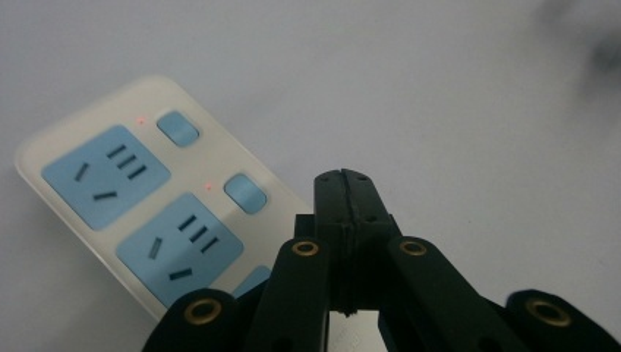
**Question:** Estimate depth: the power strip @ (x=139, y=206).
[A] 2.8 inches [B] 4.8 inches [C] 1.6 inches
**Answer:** [B]

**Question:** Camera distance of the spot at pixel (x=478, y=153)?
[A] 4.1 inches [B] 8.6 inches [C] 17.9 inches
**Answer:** [B]

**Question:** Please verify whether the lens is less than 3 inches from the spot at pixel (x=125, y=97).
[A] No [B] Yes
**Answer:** [A]

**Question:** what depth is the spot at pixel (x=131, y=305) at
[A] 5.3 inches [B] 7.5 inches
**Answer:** [A]

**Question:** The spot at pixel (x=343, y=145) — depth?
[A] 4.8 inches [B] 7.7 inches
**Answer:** [B]

